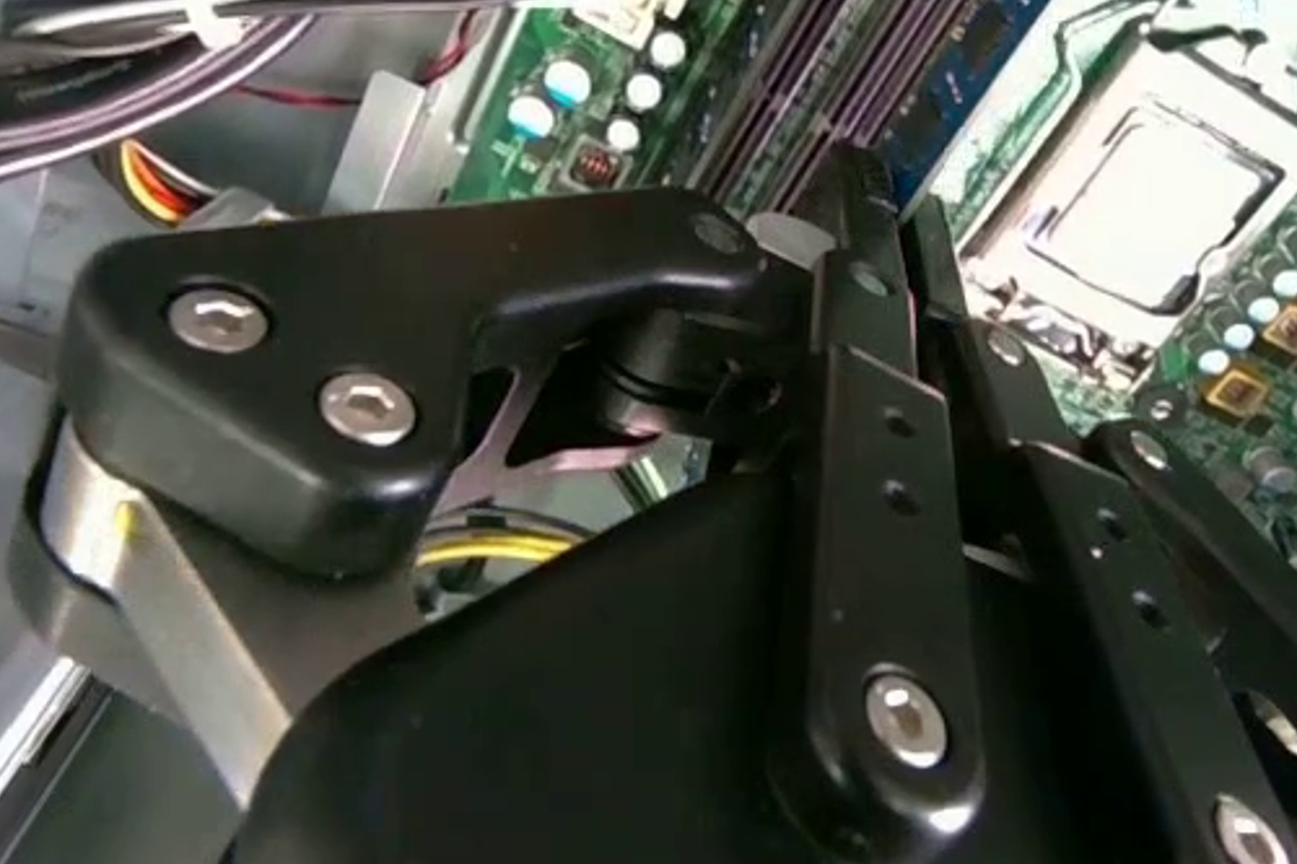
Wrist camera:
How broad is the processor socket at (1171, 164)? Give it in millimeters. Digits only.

55

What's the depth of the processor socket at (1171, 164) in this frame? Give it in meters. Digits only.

0.191

